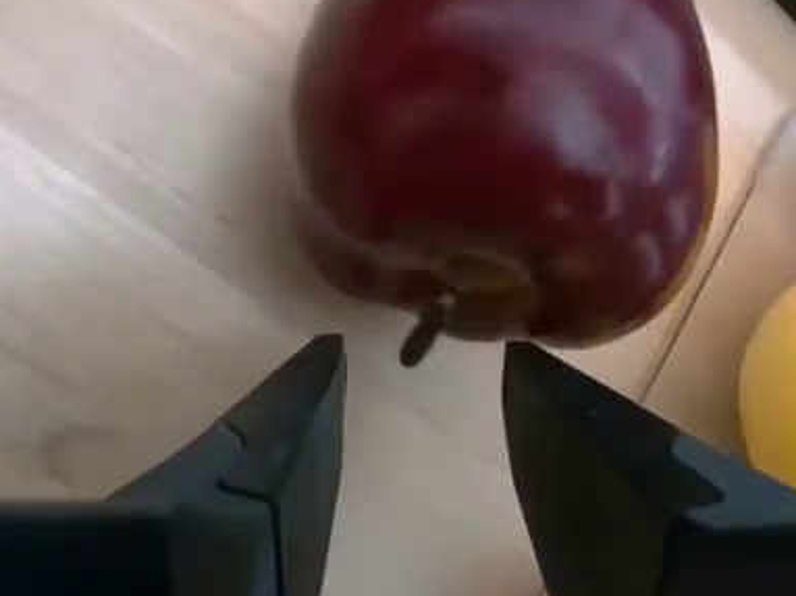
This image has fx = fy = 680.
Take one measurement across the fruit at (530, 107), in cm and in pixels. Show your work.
Real size ≈ 6.0 cm
Edge pixels: (294, 107), (713, 107)
Size in pixels = 713 − 294 = 419 px
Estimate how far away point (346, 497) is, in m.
0.14
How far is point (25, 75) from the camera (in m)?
0.12
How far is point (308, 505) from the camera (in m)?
0.07
